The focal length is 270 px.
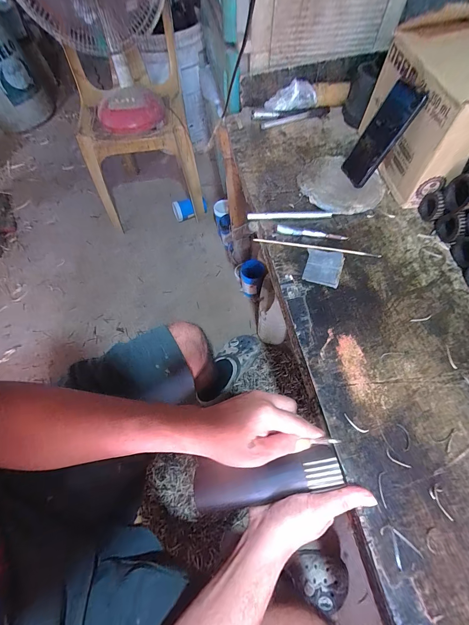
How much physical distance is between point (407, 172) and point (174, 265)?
0.918m

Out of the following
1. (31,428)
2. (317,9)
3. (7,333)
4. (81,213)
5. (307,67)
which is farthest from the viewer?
(81,213)

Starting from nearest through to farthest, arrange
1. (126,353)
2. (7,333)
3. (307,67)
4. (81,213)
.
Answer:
(126,353)
(307,67)
(7,333)
(81,213)

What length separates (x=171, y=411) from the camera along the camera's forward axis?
0.312 meters

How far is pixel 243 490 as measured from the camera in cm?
32.9

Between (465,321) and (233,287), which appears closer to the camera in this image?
(465,321)

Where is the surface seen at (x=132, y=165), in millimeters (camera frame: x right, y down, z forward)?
(-527, -759, 1402)

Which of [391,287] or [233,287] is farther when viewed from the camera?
[233,287]

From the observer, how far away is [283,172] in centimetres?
60.2

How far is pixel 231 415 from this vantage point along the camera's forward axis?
29.4cm

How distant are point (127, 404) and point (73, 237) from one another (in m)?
1.201

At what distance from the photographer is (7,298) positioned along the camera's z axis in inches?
43.08

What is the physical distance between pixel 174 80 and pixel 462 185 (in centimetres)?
97.3

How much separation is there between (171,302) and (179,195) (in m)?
0.621

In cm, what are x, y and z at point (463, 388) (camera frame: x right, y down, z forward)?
(31.5, 10.5, 37.5)

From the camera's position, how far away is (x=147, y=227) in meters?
1.318

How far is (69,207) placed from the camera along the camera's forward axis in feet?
4.426

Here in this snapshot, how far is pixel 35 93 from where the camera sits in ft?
5.062

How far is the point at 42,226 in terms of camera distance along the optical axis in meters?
1.296

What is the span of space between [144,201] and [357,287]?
1.277 meters

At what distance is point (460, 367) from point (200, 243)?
3.414 ft

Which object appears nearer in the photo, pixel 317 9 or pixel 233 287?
pixel 317 9

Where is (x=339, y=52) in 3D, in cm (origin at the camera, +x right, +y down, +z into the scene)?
(26.4, -65.6, 68.4)
